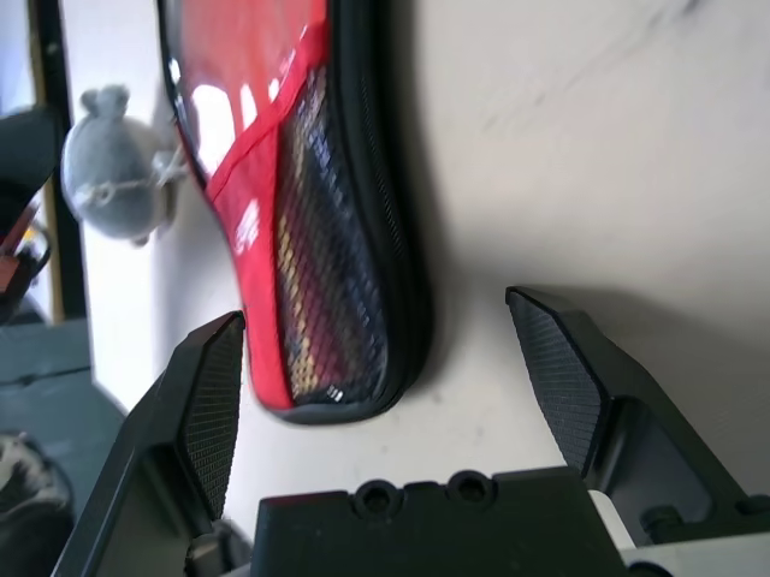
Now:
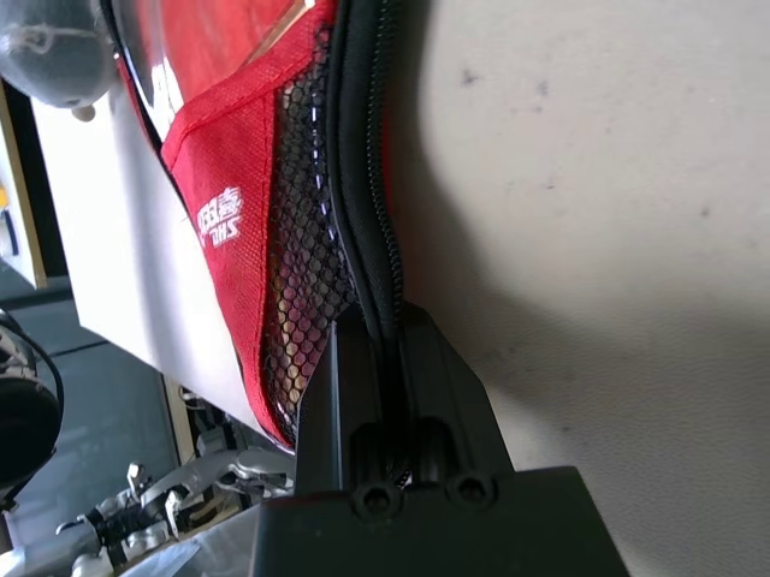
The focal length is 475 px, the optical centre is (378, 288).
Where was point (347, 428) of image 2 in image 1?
on the gripper
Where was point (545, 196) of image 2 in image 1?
hidden
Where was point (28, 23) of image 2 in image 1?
[97, 183]
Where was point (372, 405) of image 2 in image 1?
on the gripper
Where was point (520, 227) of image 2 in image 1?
hidden
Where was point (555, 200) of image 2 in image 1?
hidden
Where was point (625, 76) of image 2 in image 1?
[518, 453]
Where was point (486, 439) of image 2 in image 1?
on the gripper
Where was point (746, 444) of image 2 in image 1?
out of view
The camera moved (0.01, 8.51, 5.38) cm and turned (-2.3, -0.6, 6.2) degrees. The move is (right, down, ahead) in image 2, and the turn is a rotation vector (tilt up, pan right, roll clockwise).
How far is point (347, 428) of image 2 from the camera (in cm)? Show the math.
Same point in image 1: it moves with the camera, so can't triangulate
Depth by eye: about 8.6 cm
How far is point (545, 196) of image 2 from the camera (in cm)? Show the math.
Same point in image 1: hidden, so can't triangulate
Depth by eye: about 11.4 cm
